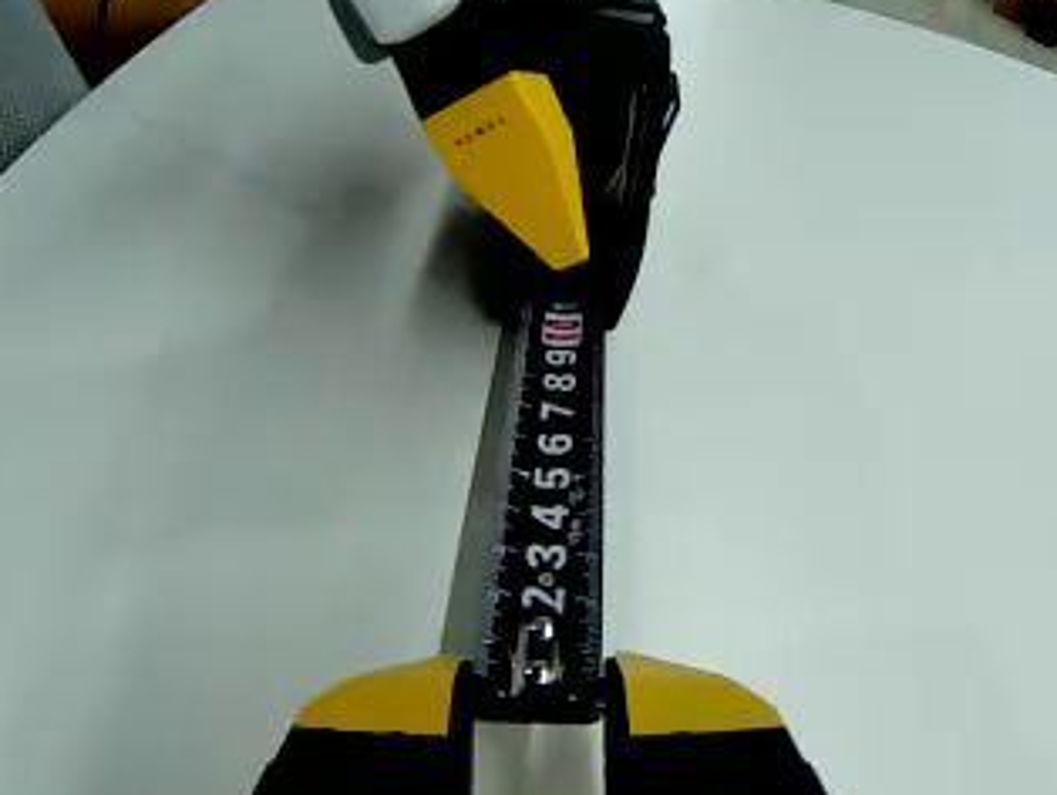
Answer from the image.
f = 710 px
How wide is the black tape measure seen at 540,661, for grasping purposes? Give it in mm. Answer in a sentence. The estimated width of the black tape measure seen at 540,661 is 20 mm.
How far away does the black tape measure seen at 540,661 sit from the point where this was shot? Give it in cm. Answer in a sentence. The black tape measure seen at 540,661 sits 11.7 cm from the camera.
